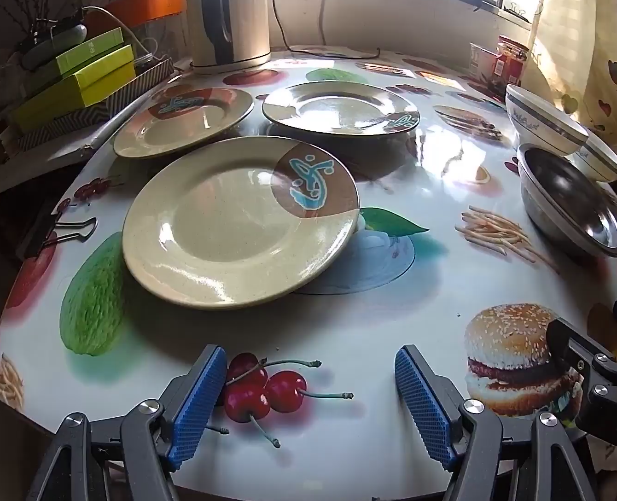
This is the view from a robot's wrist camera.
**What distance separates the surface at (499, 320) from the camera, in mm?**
126 mm.

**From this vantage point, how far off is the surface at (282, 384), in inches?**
4.4 in.

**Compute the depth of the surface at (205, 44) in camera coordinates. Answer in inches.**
13.9 in.

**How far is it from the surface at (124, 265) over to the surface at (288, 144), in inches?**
5.6 in.

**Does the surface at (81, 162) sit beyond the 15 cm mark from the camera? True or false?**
True.

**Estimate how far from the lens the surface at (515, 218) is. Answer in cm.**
17.9 cm.

